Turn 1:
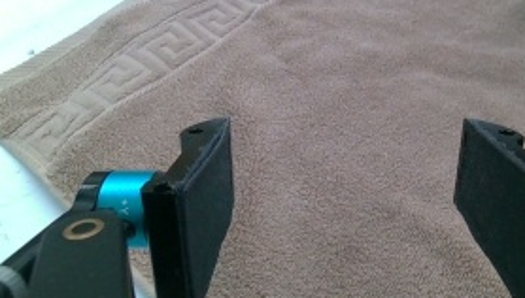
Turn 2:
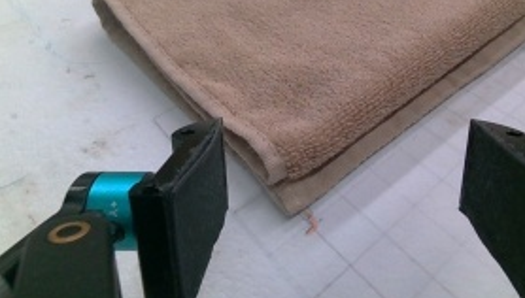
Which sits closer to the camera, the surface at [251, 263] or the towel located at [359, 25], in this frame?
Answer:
The surface at [251, 263]
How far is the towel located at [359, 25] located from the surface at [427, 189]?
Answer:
Approx. 9.5 cm
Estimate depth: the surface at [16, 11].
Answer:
Approx. 28.4 cm
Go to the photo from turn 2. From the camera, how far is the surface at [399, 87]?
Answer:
Approx. 18.6 cm
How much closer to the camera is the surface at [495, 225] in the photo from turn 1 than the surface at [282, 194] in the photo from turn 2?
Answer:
8.2 cm
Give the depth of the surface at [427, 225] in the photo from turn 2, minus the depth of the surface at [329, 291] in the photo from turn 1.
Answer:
-2.5 cm
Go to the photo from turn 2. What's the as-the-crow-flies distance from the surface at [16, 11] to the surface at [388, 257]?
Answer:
Approx. 28.1 cm
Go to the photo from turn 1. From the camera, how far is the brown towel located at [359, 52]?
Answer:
Approx. 28.4 cm
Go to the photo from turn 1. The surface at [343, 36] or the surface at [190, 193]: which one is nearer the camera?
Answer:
The surface at [190, 193]
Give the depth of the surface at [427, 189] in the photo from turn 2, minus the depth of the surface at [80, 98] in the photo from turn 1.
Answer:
-10.5 cm
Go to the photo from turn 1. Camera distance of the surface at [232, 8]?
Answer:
Approx. 32.8 cm
